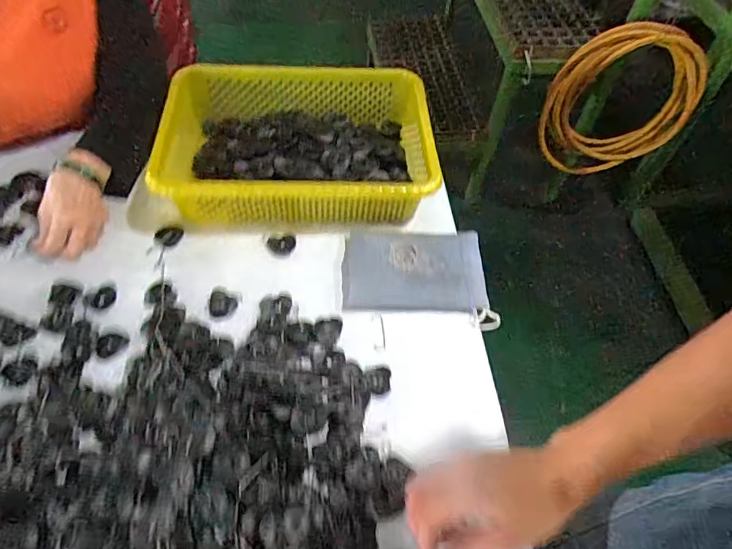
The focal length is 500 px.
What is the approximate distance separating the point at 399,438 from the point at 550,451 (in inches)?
7.24

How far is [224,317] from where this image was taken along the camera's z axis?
22.58 inches

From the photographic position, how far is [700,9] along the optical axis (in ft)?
4.02

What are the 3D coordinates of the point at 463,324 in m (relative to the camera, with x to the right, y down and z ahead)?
(0.116, 0.060, 0.599)

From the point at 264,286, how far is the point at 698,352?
1.444ft

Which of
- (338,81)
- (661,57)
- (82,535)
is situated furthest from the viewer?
(661,57)

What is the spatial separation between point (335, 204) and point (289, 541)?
36.4 centimetres

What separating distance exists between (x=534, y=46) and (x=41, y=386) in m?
1.22

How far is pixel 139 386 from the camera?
518 mm

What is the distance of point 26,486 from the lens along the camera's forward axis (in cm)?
44.0

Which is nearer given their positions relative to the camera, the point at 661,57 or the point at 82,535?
the point at 82,535

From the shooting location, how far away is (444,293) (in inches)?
24.33

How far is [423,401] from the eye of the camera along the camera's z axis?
1.770 ft

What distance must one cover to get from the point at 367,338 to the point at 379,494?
17.0 centimetres

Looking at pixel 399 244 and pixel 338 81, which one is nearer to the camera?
pixel 399 244

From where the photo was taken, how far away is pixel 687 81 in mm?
1204

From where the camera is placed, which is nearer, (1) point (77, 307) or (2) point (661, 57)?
(1) point (77, 307)

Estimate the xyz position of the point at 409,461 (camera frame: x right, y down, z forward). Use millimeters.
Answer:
(43, 185, 496)

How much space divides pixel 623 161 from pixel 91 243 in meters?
1.31

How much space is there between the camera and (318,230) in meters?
0.66

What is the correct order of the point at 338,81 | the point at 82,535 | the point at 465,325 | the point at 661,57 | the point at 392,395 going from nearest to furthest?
the point at 82,535
the point at 392,395
the point at 465,325
the point at 338,81
the point at 661,57

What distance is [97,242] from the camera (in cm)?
60.5

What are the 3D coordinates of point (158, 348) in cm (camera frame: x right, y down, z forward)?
(-22.6, 8.0, 54.5)
